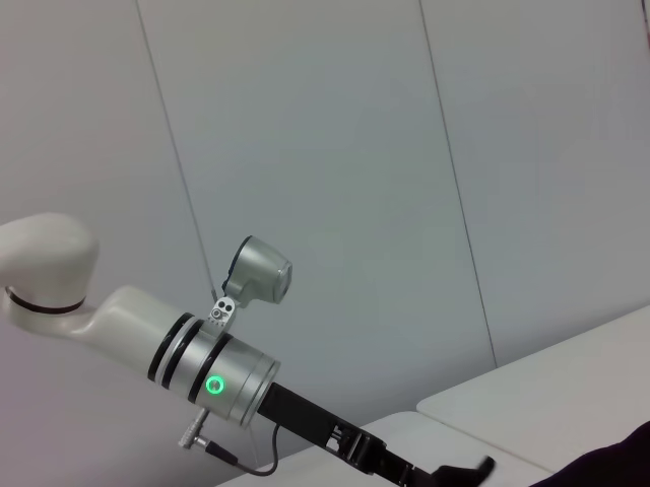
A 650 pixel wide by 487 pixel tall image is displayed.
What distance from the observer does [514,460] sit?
63.5 cm

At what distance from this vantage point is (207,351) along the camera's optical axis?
19.51 inches

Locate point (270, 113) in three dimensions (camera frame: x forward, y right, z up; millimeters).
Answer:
(814, -79, 175)

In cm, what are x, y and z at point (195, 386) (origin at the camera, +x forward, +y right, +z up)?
(49.1, -10.8, -11.2)

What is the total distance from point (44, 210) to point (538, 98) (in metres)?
0.716

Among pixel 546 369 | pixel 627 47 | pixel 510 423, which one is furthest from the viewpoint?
pixel 627 47

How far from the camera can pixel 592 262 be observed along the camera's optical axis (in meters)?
1.008

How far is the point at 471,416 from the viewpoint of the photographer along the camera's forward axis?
76.2 cm

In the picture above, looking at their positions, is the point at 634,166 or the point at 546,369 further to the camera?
the point at 634,166

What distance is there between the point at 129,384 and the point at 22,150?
0.994ft

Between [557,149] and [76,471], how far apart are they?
2.665ft

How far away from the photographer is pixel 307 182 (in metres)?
0.837

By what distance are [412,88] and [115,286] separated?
0.486m

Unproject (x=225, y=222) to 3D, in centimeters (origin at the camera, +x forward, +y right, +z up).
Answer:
(80.2, -13.7, 2.9)

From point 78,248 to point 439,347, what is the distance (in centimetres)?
59.2

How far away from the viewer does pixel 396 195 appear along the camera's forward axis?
2.907 feet

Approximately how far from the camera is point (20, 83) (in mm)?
710

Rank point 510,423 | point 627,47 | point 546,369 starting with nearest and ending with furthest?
point 510,423 < point 546,369 < point 627,47

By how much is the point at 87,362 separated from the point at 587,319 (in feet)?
2.491

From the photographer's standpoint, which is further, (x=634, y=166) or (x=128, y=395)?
(x=634, y=166)

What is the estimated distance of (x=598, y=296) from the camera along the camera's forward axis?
1.017 m

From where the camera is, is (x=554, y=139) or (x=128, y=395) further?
(x=554, y=139)

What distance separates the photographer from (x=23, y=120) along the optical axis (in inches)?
28.07
